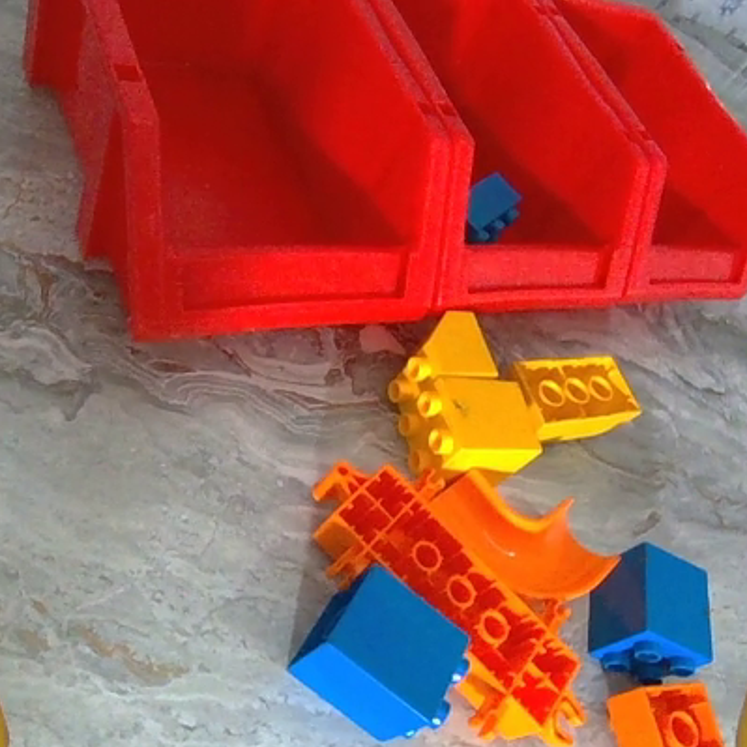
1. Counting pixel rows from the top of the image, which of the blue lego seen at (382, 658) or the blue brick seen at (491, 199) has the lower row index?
The blue brick.
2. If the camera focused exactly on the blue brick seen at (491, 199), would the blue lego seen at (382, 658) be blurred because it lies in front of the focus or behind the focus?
In front of the focus.
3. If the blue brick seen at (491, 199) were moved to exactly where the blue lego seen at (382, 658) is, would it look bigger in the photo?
Yes.
